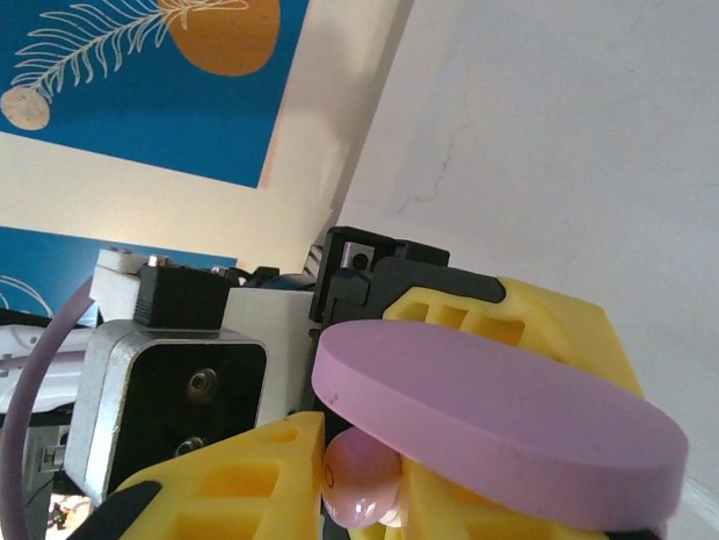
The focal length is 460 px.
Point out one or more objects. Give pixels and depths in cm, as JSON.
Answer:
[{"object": "open lid", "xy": [510, 410], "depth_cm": 6.3}, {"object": "purple earbud", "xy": [361, 492], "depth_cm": 8.6}]

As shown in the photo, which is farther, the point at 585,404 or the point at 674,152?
the point at 674,152

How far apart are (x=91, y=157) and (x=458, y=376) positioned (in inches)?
26.26

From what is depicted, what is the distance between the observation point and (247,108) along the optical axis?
0.662 m

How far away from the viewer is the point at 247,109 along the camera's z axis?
66.2 centimetres

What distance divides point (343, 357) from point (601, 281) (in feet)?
1.174

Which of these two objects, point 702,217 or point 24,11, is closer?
point 702,217

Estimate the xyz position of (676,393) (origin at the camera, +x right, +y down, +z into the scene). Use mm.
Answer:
(222, 86, 318)

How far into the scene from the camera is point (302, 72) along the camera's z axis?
67.4cm

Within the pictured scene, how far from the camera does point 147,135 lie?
0.618 m

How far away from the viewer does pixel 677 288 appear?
32.5 centimetres

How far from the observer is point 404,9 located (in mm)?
685

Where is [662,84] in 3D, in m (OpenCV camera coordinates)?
(0.234, -0.144, 0.350)

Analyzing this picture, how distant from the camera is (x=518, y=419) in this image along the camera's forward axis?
61 mm

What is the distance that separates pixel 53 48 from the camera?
1.748 feet

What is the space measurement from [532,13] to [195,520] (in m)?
0.541

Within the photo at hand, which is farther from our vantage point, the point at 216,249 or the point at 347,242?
the point at 216,249

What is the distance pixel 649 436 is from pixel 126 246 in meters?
0.724
